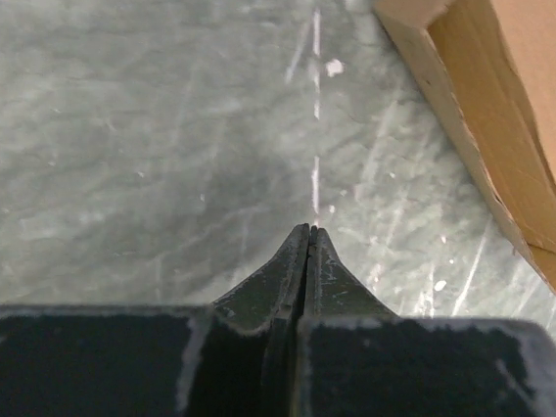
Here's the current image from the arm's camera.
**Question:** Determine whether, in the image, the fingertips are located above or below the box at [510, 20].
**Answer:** below

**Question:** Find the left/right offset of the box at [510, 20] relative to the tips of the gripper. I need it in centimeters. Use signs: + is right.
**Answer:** 7.0

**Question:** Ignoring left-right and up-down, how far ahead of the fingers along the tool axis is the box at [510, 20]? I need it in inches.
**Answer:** 2.3

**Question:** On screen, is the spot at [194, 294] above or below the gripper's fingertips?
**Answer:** below

